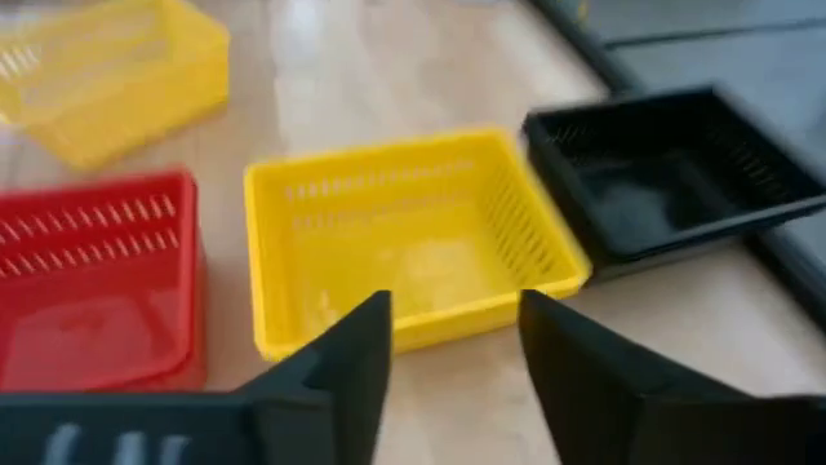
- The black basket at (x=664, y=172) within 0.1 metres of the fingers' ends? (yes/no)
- no
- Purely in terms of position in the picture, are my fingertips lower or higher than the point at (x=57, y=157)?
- lower
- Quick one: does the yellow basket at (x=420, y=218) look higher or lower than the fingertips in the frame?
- higher
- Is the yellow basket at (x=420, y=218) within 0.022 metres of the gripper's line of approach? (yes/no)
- no
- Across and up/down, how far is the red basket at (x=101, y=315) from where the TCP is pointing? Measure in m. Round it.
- left 0.19 metres and down 0.07 metres
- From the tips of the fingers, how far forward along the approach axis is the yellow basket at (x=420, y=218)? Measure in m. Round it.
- 0.17 metres
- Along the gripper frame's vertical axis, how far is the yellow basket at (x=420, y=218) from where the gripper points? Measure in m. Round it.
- down 0.03 metres
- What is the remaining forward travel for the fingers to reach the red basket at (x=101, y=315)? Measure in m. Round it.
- 0.11 metres
